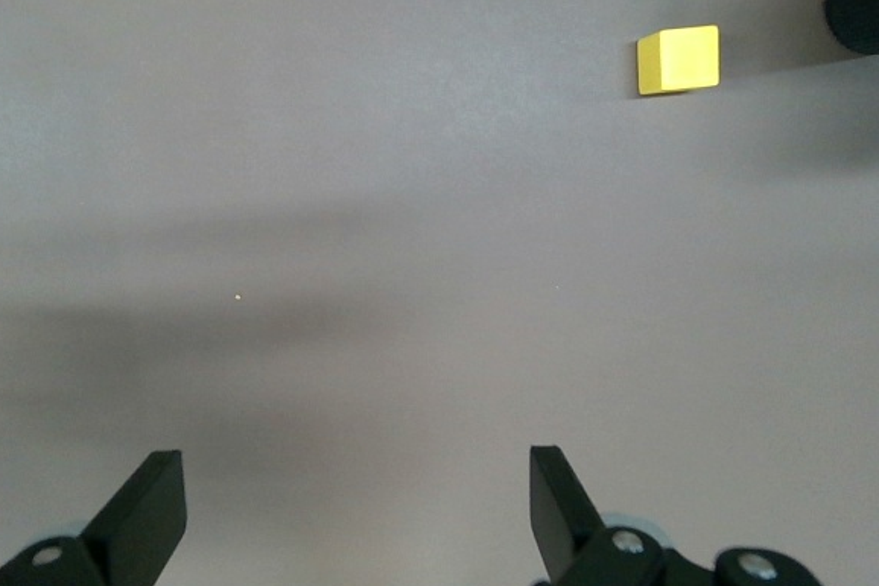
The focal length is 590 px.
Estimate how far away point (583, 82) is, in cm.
54.5
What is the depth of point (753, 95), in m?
0.546
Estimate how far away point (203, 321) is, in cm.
58.3
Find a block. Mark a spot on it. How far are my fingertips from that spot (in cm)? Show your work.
Where the fingertips would meet: at (357, 458), depth ≈ 16.4 cm
Block: at (677, 60), depth ≈ 49.3 cm
Ahead = object depth - fingertip depth = 49.3 - 16.4 = 32.9 cm
Right of the fingertips ≈ 24.8 cm
Down from the fingertips ≈ -21.5 cm
Straight-line distance = √(ahead² + right² + down²) = √(32.9² + 24.8² + (-21.5)²) = 46.5 cm
